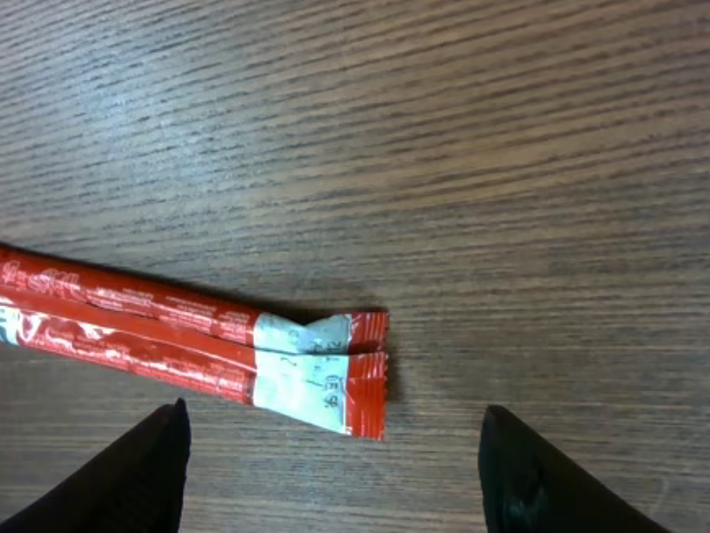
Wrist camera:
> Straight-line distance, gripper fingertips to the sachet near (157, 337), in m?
0.073
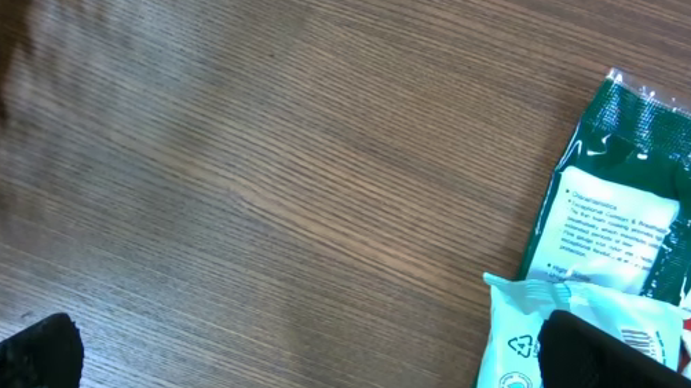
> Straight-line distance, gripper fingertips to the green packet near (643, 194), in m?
0.185
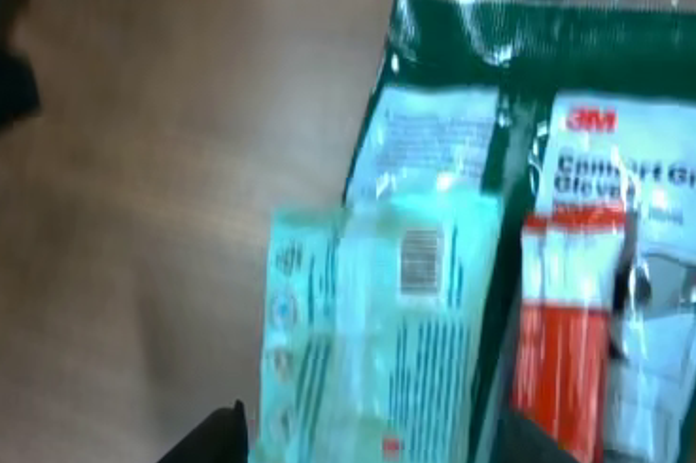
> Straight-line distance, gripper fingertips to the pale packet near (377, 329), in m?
0.099
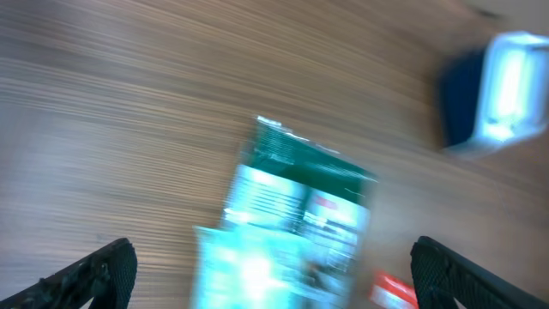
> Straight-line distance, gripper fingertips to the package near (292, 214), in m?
0.158
